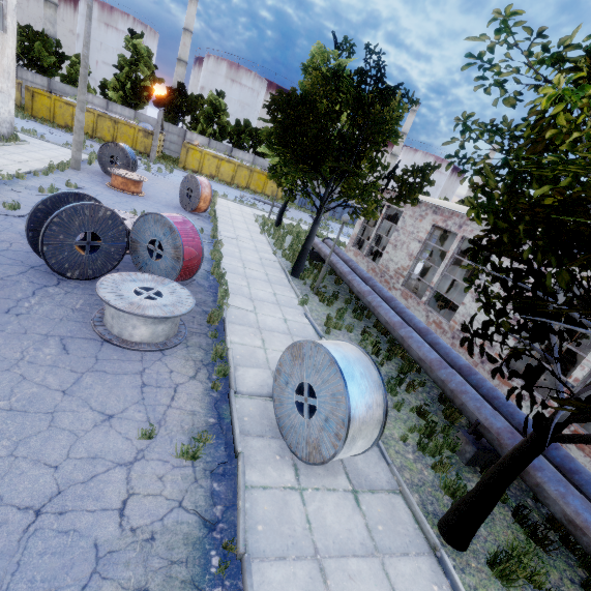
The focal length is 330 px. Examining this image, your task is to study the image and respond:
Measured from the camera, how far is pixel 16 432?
14.5 ft

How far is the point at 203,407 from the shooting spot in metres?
6.08

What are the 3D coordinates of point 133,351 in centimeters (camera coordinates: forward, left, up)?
(677, 341, -118)

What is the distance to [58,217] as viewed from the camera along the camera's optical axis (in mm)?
7429

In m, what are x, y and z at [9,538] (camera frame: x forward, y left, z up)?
(3.37, 3.08, -2.62)

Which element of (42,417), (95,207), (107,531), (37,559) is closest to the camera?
(37,559)

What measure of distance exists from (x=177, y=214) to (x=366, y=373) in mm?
7387

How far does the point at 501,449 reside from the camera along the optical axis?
6.67m

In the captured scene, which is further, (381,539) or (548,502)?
(548,502)

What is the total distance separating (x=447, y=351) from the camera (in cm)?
988

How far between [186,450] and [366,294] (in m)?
9.13

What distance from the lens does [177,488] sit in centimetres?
453

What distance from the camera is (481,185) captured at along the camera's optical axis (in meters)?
4.54

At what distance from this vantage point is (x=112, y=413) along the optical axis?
524 centimetres

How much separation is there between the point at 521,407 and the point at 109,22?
260 ft

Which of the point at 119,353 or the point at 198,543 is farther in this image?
the point at 119,353

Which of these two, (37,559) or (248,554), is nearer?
(37,559)

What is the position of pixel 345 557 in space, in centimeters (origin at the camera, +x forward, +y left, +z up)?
(453, -69, -366)

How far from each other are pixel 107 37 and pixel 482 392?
254ft

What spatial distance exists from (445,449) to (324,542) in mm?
4256

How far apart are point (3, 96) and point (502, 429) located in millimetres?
27541

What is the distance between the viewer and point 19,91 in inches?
1309

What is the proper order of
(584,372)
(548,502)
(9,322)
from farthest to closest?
(584,372)
(9,322)
(548,502)
